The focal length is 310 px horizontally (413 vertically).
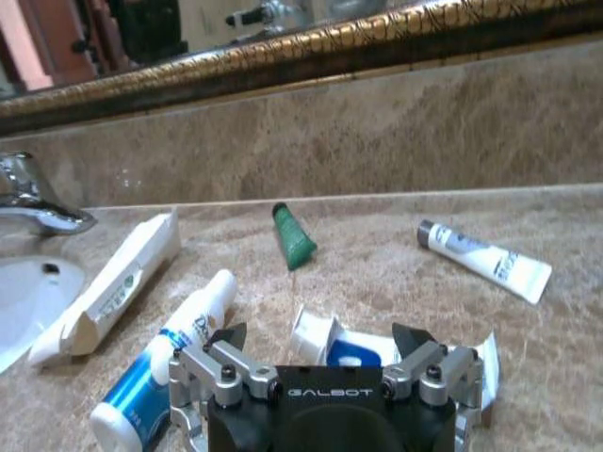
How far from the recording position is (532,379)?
0.699 feet

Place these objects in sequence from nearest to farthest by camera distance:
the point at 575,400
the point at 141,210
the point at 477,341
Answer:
the point at 575,400 → the point at 477,341 → the point at 141,210

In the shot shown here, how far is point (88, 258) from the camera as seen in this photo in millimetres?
468

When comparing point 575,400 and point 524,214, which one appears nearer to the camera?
point 575,400

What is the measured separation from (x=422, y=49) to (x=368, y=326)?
26.4 centimetres

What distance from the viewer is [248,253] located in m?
0.392

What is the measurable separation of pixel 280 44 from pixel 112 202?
1.390 ft

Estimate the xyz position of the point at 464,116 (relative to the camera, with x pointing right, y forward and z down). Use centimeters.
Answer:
(20.3, 38.7, -11.0)

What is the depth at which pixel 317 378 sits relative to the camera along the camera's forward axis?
135mm

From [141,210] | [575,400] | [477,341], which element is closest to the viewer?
[575,400]

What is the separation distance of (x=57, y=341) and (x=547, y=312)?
42.8 cm

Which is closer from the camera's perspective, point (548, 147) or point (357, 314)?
point (357, 314)

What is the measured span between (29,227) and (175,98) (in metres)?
0.340

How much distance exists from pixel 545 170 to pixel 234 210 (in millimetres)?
437

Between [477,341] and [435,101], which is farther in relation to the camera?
[435,101]

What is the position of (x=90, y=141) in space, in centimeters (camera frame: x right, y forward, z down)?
(-39.5, 56.4, -12.6)

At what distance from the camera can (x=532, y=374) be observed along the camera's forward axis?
0.216 m

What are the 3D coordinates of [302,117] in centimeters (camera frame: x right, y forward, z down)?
(-0.2, 43.9, -12.3)

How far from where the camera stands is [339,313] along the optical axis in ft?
0.955

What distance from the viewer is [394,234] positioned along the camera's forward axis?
36.9 centimetres

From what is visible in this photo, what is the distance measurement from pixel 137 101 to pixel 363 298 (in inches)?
17.43

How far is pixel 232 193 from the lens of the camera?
1.686ft

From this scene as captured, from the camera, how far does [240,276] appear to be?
357 mm
